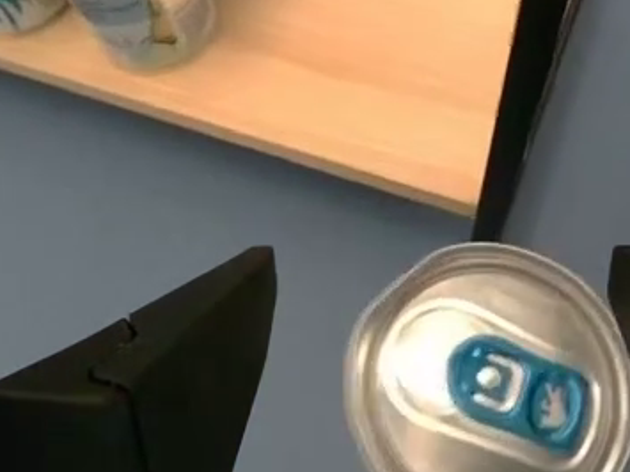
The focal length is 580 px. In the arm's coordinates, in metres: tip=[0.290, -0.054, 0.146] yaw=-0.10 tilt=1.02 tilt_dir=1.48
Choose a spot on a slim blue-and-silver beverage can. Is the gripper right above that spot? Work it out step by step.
Slim blue-and-silver beverage can: pixel (490, 368)
Spot straight below the gripper: (439, 319)
Error right in the image: about 0.010 m
Error up in the image: about -0.010 m
Image right, in the arm's axes = (cos(yaw), sin(yaw)) = (cos(-0.10), sin(-0.10)) = (0.995, -0.100)
Image up, in the arm's axes = (-sin(yaw), cos(yaw)) = (0.100, 0.995)
Move = error right * image right + error up * image up = 0.010 * (0.995, -0.100) + (-0.010) * (0.100, 0.995) = (0.009, -0.011) m
Target = tip + move = (0.290, -0.054) + (0.009, -0.011) = (0.299, -0.065) m
Distance to move = sqrt(0.009^2 + (-0.011)^2) = 0.014 m
Lined up (within 0.02 m)? 0.014 < 0.02, so yes
